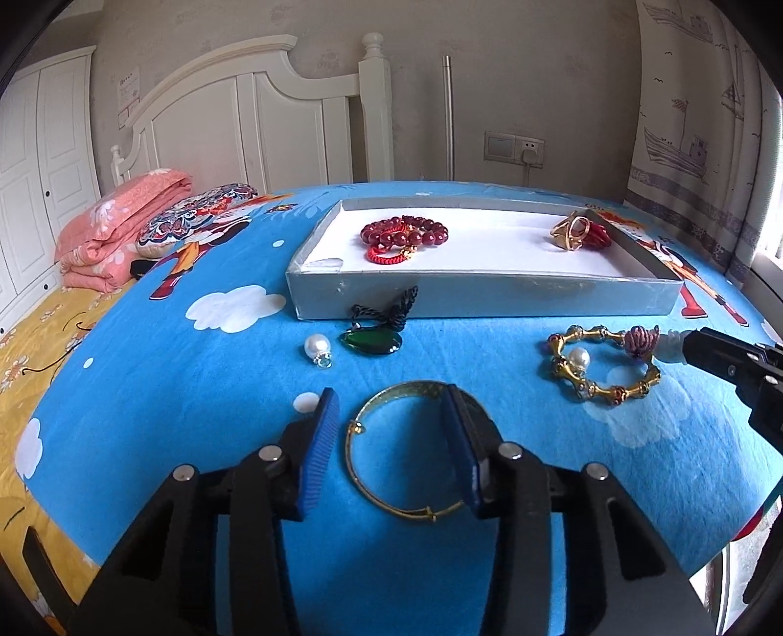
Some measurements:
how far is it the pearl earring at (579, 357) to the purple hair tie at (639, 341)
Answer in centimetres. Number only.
4.8

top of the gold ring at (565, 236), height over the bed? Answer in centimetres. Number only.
3.7

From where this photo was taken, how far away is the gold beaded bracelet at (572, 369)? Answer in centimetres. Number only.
13.1

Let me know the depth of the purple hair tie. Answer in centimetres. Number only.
13.1

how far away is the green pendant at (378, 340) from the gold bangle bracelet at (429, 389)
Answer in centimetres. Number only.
4.1

